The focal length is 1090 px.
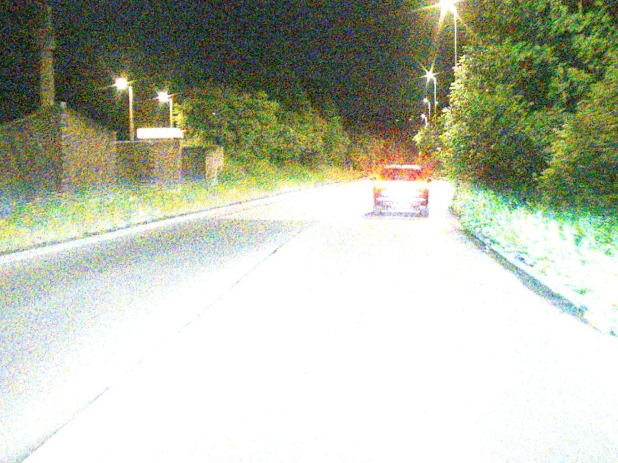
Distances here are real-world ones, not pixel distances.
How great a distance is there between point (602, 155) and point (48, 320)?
19.9ft

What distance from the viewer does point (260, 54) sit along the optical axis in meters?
73.5

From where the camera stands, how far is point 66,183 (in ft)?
78.2

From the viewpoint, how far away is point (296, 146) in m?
64.5

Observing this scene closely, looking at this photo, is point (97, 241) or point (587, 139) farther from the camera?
point (97, 241)

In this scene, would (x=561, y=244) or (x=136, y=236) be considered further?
(x=136, y=236)

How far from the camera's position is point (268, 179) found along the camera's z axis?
51.0 meters

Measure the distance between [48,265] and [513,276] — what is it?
7035 mm

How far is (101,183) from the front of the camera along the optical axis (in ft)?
86.9

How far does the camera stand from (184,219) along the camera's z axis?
1178 inches

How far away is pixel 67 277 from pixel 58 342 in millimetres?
5772

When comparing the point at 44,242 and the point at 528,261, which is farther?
the point at 44,242

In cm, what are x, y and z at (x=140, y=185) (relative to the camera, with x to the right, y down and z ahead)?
(-463, -122, 3027)

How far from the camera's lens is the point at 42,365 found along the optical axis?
8.55 meters

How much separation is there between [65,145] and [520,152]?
1015 cm

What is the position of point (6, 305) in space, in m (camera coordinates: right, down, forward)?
(-3.31, 0.76, 12.16)

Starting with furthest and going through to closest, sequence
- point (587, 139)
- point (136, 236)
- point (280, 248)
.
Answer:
point (136, 236) > point (280, 248) > point (587, 139)

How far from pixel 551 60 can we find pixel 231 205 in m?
20.6

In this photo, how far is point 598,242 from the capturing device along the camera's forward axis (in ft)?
46.1

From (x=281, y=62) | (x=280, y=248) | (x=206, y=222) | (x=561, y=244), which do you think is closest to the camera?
(x=561, y=244)

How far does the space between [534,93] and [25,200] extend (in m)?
10.2

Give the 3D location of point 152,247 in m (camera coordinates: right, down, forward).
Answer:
(-2.91, 0.28, 20.48)

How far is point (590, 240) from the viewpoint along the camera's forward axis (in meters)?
12.6
